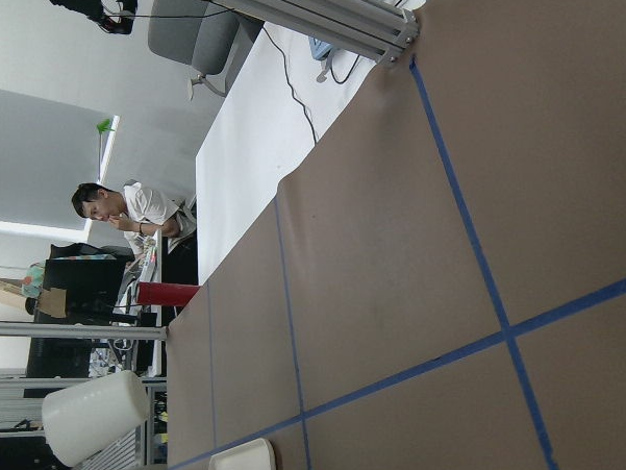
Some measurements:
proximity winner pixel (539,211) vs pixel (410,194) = pixel (539,211)
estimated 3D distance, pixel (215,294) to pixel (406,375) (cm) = 63.9
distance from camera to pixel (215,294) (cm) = 108.3
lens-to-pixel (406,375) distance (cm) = 53.3
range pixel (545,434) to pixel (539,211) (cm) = 18.4
